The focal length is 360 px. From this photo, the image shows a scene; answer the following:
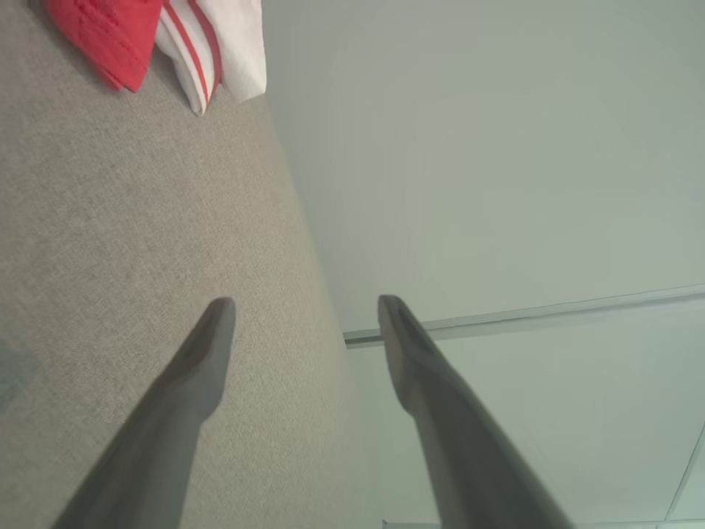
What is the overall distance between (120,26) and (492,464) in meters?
0.20

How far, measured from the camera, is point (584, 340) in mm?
832

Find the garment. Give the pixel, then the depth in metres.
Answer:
[165,37], 0.182 metres

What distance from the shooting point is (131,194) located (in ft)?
0.54

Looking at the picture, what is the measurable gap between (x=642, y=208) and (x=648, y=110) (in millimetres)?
171

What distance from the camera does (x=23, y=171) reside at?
0.12 m

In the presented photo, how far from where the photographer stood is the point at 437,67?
2.054 ft

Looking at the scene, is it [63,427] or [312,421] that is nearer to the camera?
[63,427]

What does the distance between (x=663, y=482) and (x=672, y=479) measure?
0.02 metres

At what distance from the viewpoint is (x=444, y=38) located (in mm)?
604

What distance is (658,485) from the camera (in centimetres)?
99.4

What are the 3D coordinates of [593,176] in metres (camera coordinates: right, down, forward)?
(0.423, -0.154, 0.678)

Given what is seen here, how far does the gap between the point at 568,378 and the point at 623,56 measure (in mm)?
666

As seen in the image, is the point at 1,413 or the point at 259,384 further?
the point at 259,384

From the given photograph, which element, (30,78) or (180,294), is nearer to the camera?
(30,78)

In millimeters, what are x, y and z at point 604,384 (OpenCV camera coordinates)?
(585, 280, 871)

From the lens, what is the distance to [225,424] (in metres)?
0.21

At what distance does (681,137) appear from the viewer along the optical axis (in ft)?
2.05
